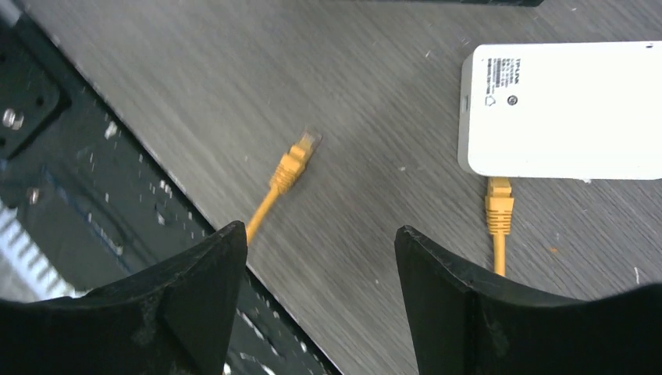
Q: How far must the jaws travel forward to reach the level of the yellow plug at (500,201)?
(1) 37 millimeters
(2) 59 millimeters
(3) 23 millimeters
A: 1
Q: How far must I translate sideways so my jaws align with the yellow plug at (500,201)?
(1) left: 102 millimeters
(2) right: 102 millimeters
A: 2
